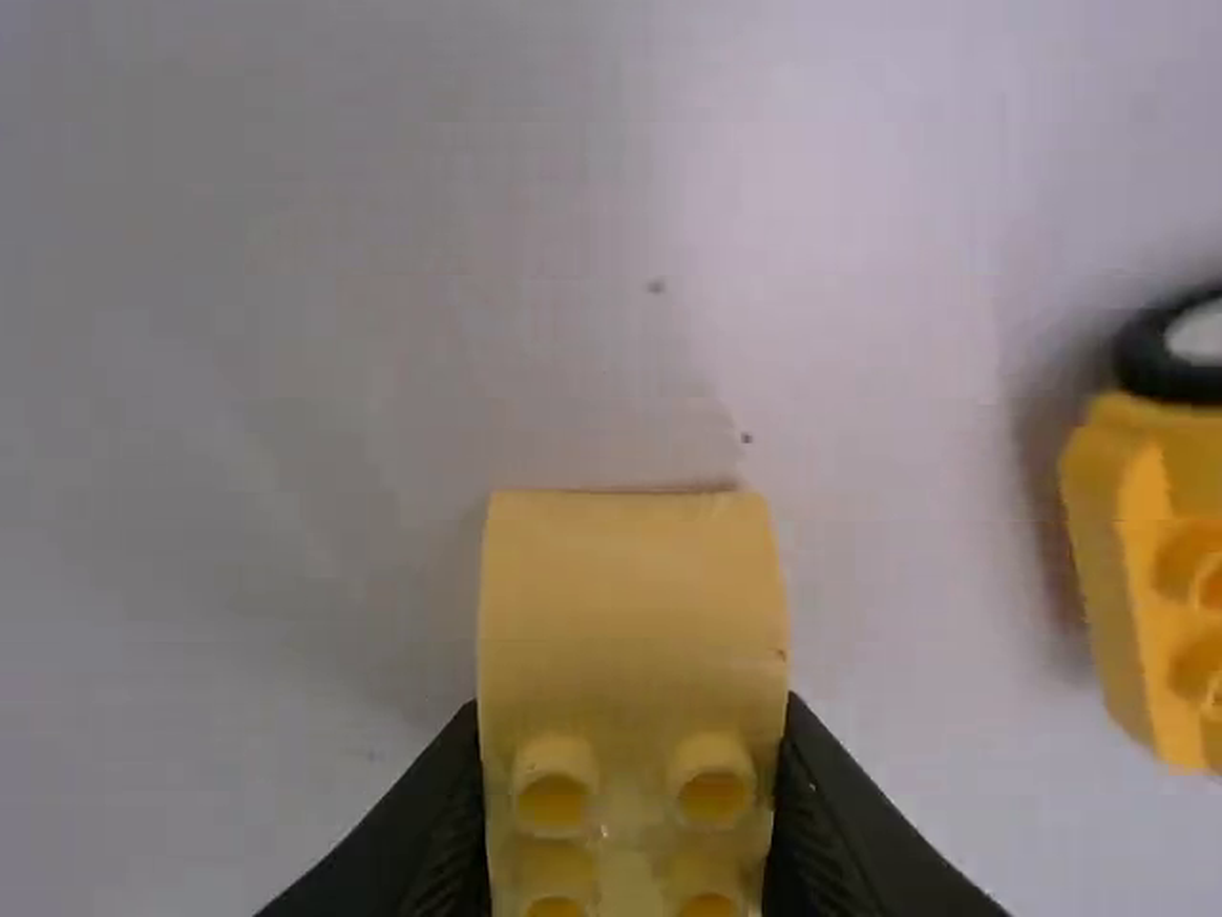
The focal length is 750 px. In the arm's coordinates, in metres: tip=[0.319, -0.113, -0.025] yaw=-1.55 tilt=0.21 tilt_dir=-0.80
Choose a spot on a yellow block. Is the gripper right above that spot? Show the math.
Yellow block: at (631, 612)
Going straight down, the gripper lands at: (631, 736)
Gap right in the picture ≈ -0.002 m
Gap up in the picture ≈ 0.026 m
Picture right, in the arm's axes = (cos(yaw), sin(yaw)) = (cos(-1.55), sin(-1.55)) = (0.021, -1.000)
Picture up, in the arm's axes = (-sin(yaw), cos(yaw)) = (1.000, 0.021)
Move = gap right × picture right + gap up × picture up = -0.002 × (0.021, -1.000) + 0.026 × (1.000, 0.021) = (0.026, 0.003) m
New position = tip + move = (0.319, -0.113) + (0.026, 0.003) = (0.345, -0.110) m
Length of the move = √(0.026² + 0.003²) = 0.026 m
Lined up (within 0.02 m)? 0.026 ≥ 0.02, so no
